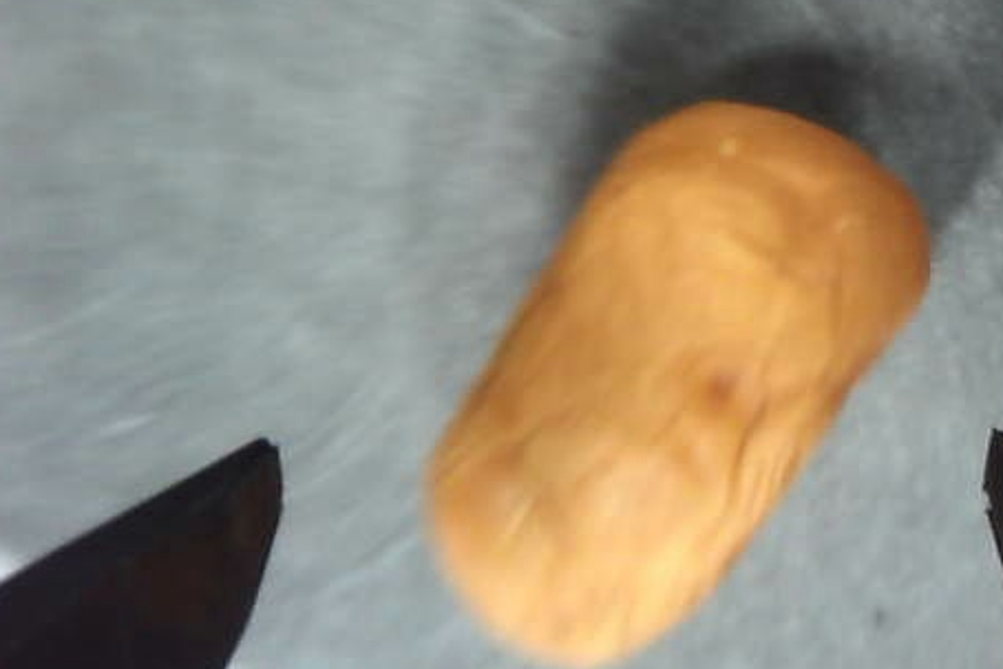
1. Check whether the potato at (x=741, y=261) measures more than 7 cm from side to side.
No
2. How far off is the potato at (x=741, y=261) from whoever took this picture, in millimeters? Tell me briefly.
Relative to the camera, the potato at (x=741, y=261) sits at a depth of 125 mm.
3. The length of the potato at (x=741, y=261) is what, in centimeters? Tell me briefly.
The object referred to as the potato at (x=741, y=261) is roughly 8.0 cm long.
